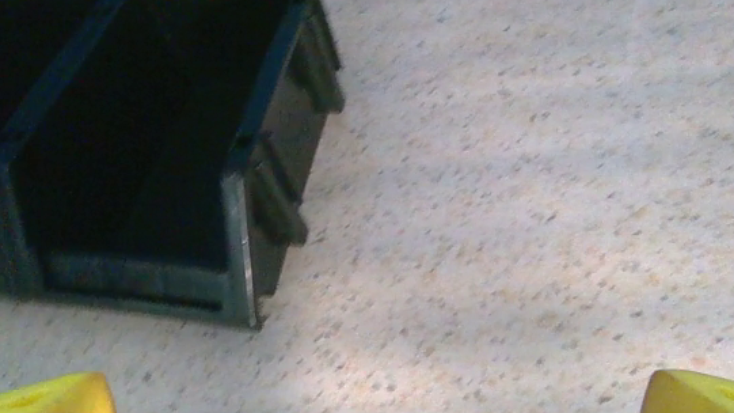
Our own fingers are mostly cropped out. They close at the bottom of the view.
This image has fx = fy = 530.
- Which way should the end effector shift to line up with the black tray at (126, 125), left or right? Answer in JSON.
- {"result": "left"}
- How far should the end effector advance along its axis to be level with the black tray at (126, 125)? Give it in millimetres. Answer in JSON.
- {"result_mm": 211}
